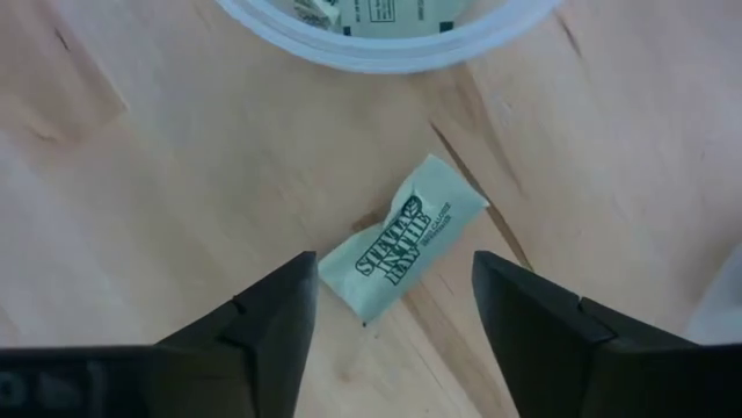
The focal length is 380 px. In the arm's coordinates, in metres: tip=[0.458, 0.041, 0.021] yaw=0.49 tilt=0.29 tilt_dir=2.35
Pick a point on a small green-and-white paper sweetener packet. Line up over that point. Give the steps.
Small green-and-white paper sweetener packet: pixel (379, 261)
Where the gripper would land: (404, 254)
Offset right in the picture ≈ -0.009 m
Offset up in the picture ≈ -0.003 m
Picture right, in the arm's axes = (cos(yaw), sin(yaw)) = (cos(0.49), sin(0.49)) = (0.882, 0.471)
Picture up, in the arm's axes = (-sin(yaw), cos(yaw)) = (-0.471, 0.882)
Move = offset right * picture right + offset up * picture up = -0.009 * (0.882, 0.471) + (-0.003) * (-0.471, 0.882) = (-0.007, -0.007) m
Goal = tip + move = (0.458, 0.041) + (-0.007, -0.007) = (0.451, 0.034) m
Distance to move = sqrt((-0.007)^2 + (-0.007)^2) = 0.010 m
Lined up before the move (within 0.02 m)? 0.010 < 0.02, so yes
